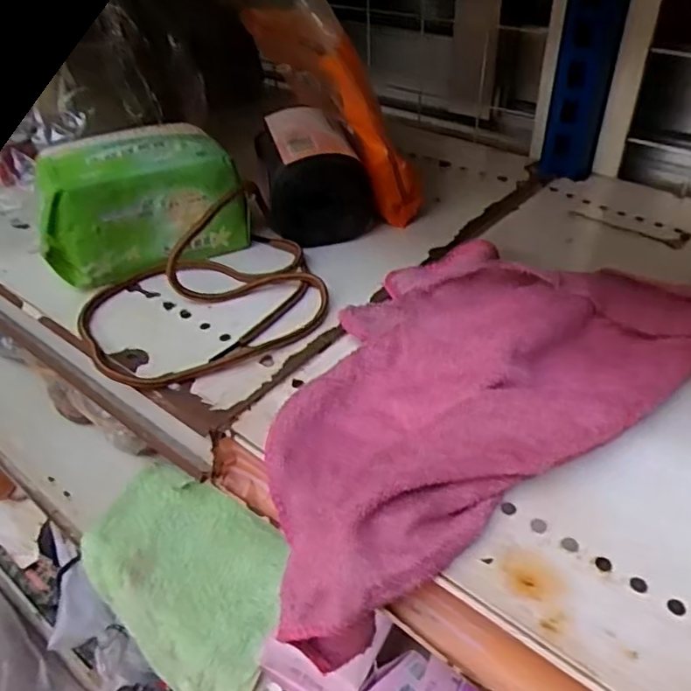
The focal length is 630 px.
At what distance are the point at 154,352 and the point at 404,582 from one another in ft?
0.582

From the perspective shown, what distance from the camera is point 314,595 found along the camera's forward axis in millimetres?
231

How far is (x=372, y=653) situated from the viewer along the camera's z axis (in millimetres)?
428

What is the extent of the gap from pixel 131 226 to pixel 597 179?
0.331 metres

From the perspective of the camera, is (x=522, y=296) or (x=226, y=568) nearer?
(x=522, y=296)

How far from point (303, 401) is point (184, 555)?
364 mm

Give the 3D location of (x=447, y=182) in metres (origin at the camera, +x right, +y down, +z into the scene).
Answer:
(0.076, -0.122, 0.469)

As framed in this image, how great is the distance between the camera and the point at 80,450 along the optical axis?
2.305ft

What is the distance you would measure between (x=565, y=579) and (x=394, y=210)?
0.851 feet

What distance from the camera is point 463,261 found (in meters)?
0.352

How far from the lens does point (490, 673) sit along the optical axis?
0.715ft

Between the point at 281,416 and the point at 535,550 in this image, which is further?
the point at 281,416

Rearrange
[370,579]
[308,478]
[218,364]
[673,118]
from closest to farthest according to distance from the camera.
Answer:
[370,579] < [308,478] < [218,364] < [673,118]

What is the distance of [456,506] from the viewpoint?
22.8cm

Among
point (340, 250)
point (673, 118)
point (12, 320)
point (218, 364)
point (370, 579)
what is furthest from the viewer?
point (673, 118)

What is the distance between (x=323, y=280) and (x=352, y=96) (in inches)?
4.14

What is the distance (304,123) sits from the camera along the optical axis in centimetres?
40.5

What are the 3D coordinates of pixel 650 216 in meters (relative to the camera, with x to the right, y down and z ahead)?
(0.205, -0.087, 0.420)

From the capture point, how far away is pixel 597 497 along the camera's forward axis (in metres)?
0.242

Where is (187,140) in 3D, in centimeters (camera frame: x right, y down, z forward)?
(-9.7, -12.6, 38.4)

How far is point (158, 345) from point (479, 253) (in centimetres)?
18.2

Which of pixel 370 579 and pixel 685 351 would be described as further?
pixel 685 351

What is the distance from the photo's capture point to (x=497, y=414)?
25.4 centimetres
